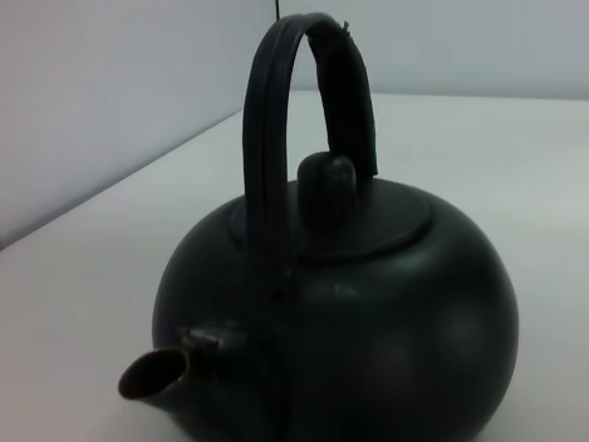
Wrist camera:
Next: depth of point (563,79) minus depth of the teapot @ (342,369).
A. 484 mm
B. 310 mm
A. 484 mm
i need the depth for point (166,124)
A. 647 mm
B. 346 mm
A. 647 mm
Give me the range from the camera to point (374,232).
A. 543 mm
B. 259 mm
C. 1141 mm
B. 259 mm
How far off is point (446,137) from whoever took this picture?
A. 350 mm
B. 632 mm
B. 632 mm
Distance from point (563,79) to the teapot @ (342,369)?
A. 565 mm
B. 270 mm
A. 565 mm
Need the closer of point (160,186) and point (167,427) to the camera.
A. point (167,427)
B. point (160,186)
A. point (167,427)
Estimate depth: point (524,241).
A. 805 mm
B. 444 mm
B. 444 mm
